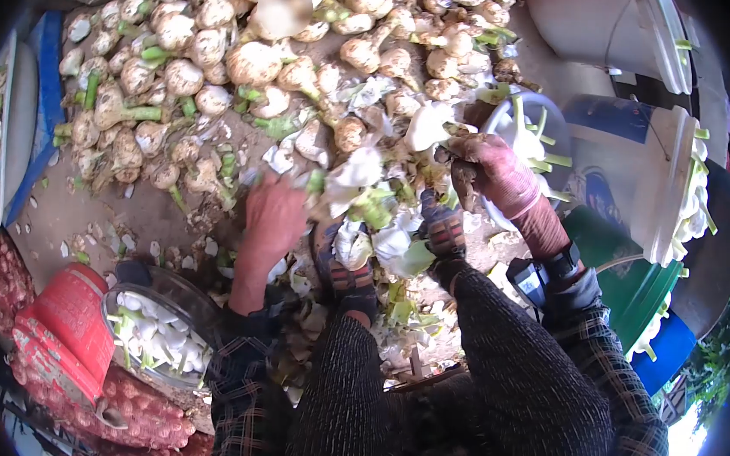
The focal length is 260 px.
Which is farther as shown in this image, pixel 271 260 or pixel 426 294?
pixel 426 294

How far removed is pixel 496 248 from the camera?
0.530 metres

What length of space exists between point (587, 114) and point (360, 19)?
0.431 meters

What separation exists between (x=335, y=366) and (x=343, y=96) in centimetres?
32.8

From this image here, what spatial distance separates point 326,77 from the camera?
0.938 feet

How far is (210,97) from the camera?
0.253 meters

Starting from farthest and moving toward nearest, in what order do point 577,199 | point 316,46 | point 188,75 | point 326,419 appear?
point 577,199 > point 316,46 > point 188,75 > point 326,419

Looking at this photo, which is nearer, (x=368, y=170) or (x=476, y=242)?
(x=368, y=170)

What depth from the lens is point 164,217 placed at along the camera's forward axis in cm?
35.0

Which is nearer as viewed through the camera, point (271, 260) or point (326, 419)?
point (326, 419)

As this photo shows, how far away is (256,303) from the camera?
0.264m

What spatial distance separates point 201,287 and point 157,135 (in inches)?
11.04

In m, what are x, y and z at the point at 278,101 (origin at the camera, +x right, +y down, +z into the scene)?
(-0.110, -0.164, 0.298)

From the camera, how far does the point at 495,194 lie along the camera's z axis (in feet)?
0.879

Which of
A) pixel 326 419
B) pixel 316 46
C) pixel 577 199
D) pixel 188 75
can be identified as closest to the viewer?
pixel 326 419

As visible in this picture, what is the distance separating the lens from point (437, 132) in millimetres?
266

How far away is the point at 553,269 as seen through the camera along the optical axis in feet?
0.833

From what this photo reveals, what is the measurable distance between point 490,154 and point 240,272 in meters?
0.290

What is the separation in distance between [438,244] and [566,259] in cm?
21.2

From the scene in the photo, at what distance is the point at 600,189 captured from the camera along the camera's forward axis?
335 mm

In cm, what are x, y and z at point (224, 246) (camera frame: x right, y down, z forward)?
(-23.3, 2.9, 39.2)

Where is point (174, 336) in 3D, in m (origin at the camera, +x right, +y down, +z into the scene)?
(-0.345, 0.194, 0.354)

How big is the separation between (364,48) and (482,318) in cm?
33.8
